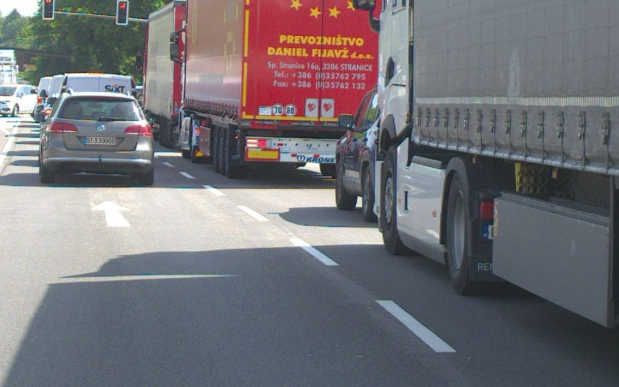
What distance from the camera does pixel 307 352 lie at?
40.4 ft

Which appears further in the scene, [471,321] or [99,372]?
[471,321]

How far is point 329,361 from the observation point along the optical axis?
11913 mm

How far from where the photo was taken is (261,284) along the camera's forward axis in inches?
647

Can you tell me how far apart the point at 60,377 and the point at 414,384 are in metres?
1.88

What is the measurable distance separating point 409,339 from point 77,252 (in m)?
6.73

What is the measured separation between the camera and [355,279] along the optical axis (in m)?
17.1

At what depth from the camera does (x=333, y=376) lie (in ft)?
37.4

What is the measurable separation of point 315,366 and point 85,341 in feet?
5.78

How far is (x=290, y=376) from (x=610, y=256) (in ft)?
5.99

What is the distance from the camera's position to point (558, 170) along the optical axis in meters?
12.1

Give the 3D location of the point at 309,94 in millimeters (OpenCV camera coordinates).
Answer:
(6, -1584, 33708)

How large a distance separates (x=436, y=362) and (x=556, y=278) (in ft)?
3.44

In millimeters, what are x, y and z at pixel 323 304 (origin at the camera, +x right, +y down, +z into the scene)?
(96, 796, 15139)

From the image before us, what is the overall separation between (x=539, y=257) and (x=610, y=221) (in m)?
1.65

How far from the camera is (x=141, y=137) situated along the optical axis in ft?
104

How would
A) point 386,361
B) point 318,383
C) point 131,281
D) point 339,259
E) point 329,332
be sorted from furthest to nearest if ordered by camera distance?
1. point 339,259
2. point 131,281
3. point 329,332
4. point 386,361
5. point 318,383

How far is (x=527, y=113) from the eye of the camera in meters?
13.2

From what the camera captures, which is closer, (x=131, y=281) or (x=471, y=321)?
(x=471, y=321)

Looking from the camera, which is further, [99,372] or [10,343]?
[10,343]

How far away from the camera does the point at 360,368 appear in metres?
11.6

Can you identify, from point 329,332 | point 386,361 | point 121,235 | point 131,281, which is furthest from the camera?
point 121,235

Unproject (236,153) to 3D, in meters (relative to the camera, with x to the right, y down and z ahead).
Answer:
(-1.33, -0.73, 38.17)
